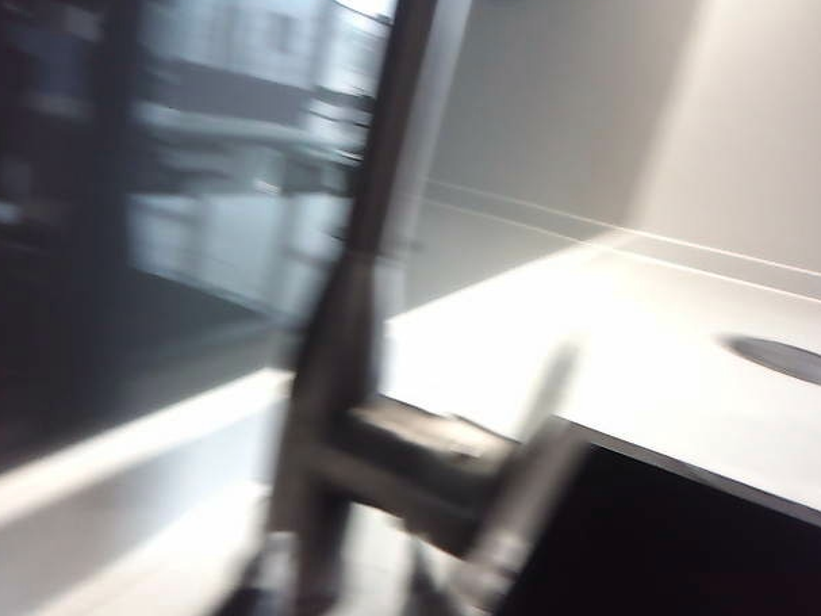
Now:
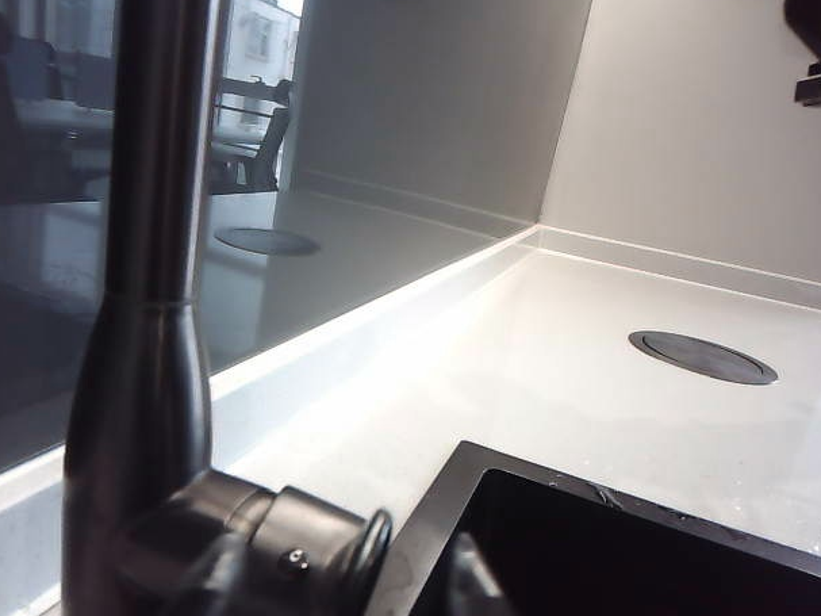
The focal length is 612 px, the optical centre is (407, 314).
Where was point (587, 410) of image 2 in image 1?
[684, 404]
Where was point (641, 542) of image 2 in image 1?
[742, 522]
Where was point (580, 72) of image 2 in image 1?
[679, 76]
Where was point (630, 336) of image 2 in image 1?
[725, 340]
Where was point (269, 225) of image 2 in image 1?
hidden
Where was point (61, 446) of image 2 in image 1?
[242, 385]
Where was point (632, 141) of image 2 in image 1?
[730, 146]
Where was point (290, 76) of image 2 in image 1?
hidden
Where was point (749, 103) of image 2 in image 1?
out of view
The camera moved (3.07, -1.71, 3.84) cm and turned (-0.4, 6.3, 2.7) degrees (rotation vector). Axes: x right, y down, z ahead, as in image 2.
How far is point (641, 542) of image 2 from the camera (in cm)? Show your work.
Same point in image 1: (742, 522)
Lens distortion: small
With the camera's turn undone = (742, 522) rotated by (0.4, -6.3, -2.7) degrees = (667, 493)
Parallax in y = 493 - 542 = -49 px
Pixels from centre = 493 - 314 = 179 px
Depth = (focal length * move down - pixels from centre * move ahead) / parallax = (612 * (-1.71) - 179 * 3.84) / (-49) = (-1046.52 - 687.36) / (-49) = -1733.88 / (-49) = 35.4 cm
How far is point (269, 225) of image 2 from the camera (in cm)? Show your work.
Same point in image 1: hidden, so can't triangulate
Depth ≈ 38.3 cm
